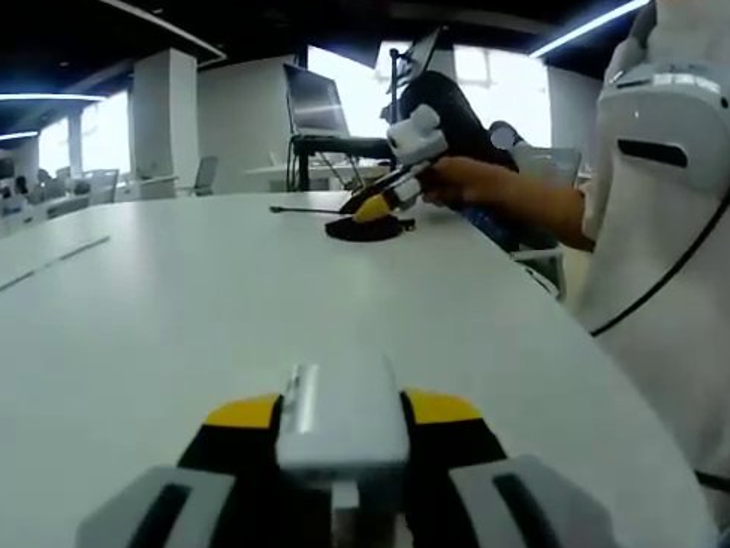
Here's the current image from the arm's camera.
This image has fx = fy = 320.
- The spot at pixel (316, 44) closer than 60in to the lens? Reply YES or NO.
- YES
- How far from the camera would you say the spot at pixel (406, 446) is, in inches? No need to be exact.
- 3in
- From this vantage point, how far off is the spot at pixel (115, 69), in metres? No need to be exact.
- 2.97m
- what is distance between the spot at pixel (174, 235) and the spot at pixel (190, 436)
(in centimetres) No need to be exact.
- 38cm
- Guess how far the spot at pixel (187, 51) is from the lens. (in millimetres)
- 3271mm
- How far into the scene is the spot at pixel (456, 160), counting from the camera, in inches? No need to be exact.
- 16in
